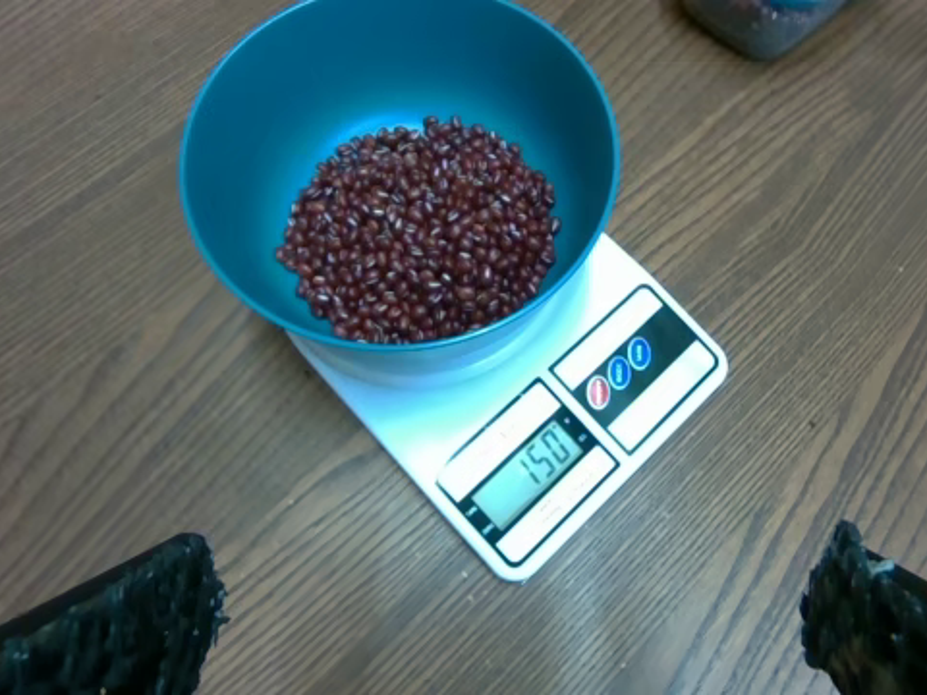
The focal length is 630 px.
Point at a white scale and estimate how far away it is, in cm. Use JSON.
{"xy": [520, 437], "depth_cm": 29.1}
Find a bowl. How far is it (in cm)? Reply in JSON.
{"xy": [354, 66], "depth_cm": 28.9}
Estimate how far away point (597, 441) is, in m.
0.294
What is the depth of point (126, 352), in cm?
31.4
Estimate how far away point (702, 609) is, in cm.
28.6
